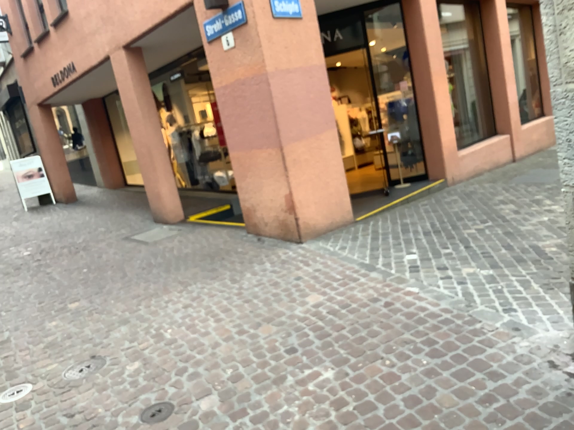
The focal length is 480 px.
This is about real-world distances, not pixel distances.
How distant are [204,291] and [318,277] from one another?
1018mm

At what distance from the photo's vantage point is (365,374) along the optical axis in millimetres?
2564

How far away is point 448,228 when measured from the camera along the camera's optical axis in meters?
4.96

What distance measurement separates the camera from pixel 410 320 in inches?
119

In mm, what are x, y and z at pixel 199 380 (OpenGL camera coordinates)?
(-486, -977, -2840)

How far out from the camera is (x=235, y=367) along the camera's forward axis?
114 inches

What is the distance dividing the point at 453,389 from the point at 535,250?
2160 mm

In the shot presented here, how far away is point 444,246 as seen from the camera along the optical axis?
14.3ft

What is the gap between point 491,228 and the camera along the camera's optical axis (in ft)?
15.6

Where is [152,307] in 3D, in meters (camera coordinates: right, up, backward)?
(-1.11, -0.78, -4.12)

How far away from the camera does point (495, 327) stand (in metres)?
2.75

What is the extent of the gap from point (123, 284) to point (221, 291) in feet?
4.18

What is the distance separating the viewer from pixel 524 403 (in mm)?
2123

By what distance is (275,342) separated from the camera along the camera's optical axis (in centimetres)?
310

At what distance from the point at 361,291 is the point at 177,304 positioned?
1552mm

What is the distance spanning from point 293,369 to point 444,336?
883mm

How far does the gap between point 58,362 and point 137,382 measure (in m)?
0.84

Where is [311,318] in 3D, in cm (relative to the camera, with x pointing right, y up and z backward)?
(21, -72, -335)
